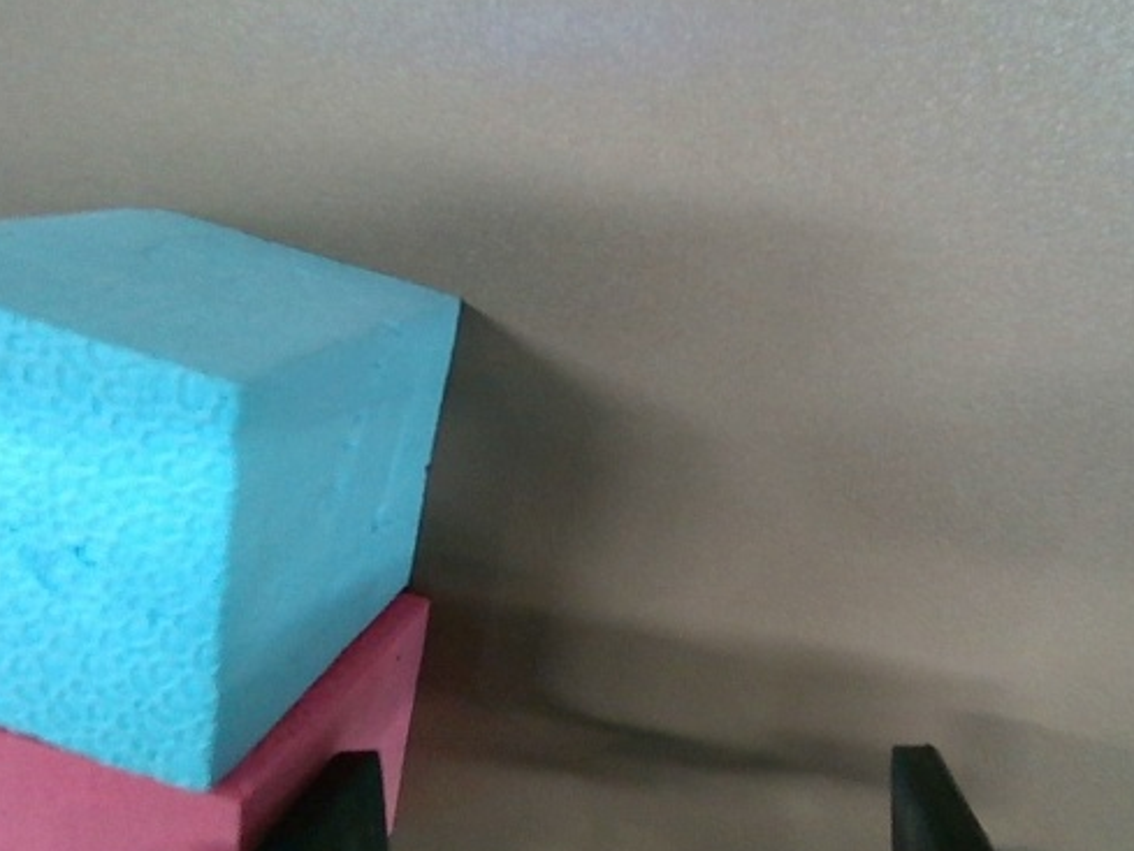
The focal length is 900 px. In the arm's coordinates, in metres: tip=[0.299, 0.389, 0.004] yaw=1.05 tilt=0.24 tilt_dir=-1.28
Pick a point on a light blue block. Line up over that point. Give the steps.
Light blue block: pixel (170, 469)
Spot straight below the gripper: (651, 728)
Error right in the picture ≈ -0.041 m
Error up in the picture ≈ 0.072 m
Picture right, in the arm's axes = (cos(yaw), sin(yaw)) = (cos(1.05), sin(1.05)) = (0.498, 0.867)
Picture up, in the arm's axes = (-sin(yaw), cos(yaw)) = (-0.867, 0.498)
Move = error right × picture right + error up × picture up = -0.041 × (0.498, 0.867) + 0.072 × (-0.867, 0.498) = (-0.083, 0.000) m
Goal = tip + move = (0.299, 0.389) + (-0.083, 0.000) = (0.216, 0.389) m
Distance to move = √((-0.083)² + 0.000²) = 0.083 m
Already lined up (within 0.02 m)? 0.083 ≥ 0.02, so no
